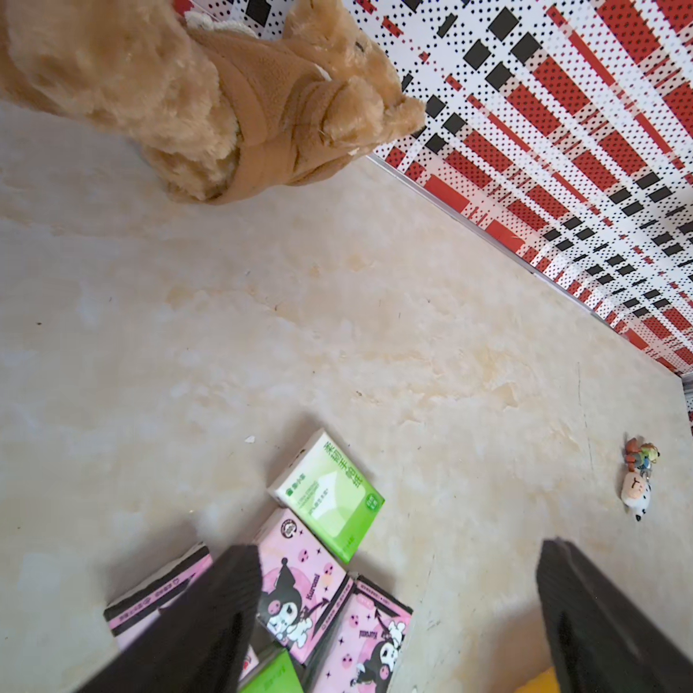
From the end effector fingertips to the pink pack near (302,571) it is 20 cm.
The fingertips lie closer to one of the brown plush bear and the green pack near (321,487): the green pack.
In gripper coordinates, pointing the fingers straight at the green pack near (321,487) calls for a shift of 5 cm left and 12 cm down.
